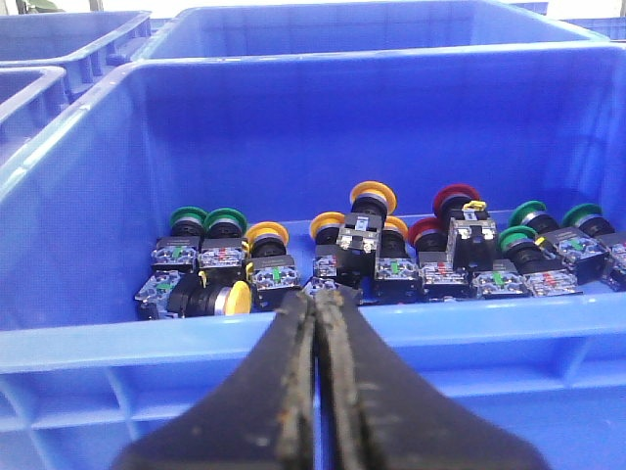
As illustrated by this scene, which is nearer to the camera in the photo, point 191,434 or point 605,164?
point 191,434

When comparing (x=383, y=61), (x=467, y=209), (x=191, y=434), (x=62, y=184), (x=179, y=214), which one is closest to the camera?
(x=191, y=434)

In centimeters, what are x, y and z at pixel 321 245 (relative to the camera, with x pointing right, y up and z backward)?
(0.6, -2.4, -39.0)

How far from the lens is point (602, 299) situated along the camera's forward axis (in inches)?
5.46

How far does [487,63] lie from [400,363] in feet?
1.234

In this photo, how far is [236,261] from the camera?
0.369m

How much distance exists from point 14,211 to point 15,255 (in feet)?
0.061

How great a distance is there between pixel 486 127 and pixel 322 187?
15.5 cm

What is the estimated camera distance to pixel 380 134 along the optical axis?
16.69 inches

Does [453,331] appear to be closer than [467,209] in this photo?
Yes

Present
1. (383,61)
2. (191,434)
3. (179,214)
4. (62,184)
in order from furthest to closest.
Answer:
(179,214)
(383,61)
(62,184)
(191,434)

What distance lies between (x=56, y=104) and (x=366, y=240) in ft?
0.845

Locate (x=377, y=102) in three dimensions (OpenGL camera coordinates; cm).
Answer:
(5.4, 9.6, -41.0)

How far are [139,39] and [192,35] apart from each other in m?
0.067

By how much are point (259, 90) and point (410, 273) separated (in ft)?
0.626

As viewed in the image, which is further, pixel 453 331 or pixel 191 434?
pixel 453 331

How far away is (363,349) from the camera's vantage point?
87 mm

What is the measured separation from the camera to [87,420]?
144 mm

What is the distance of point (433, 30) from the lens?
67.5 centimetres

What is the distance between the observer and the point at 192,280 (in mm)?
350

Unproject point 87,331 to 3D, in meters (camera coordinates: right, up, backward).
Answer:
(-0.062, -0.032, -0.133)

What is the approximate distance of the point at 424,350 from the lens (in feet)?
0.468

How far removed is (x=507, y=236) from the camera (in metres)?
0.390
